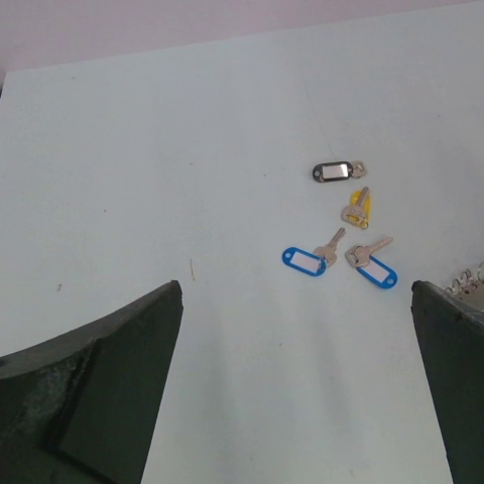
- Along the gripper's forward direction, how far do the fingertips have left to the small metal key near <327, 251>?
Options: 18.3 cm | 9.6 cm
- 18.3 cm
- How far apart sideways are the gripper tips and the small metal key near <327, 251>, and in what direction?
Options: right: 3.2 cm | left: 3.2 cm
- right: 3.2 cm
